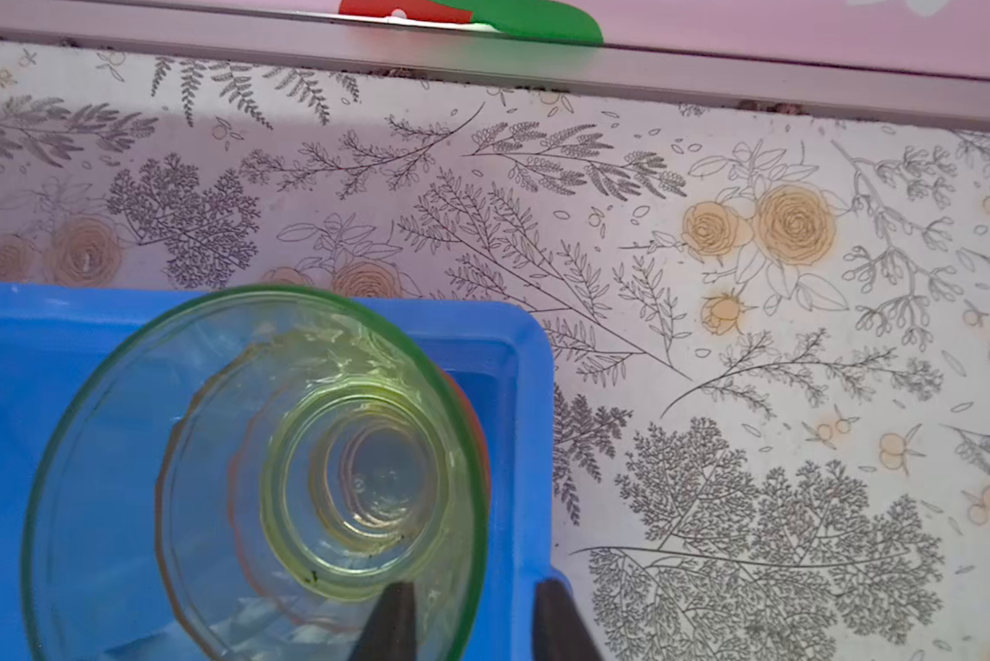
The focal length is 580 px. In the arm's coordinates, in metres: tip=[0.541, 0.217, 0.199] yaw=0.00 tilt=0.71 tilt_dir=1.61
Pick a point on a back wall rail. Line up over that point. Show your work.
Back wall rail: pixel (549, 61)
Where the gripper would land: (468, 601)
Error right in the image ≈ 0.041 m
Error up in the image ≈ 0.215 m
Image right, in the arm's axes = (cos(yaw), sin(yaw)) = (cos(0.00), sin(0.00)) = (1.000, 0.000)
Image up, in the arm's axes = (-sin(yaw), cos(yaw)) = (0.000, 1.000)
Move = error right × image right + error up × image up = 0.041 × (1.000, 0.000) + 0.215 × (0.000, 1.000) = (0.041, 0.215) m
Target = tip + move = (0.541, 0.217) + (0.041, 0.215) = (0.582, 0.432) m
Length of the move = √(0.041² + 0.215²) = 0.219 m
Lined up to begin with (within 0.02 m)? 0.219 ≥ 0.02, so no
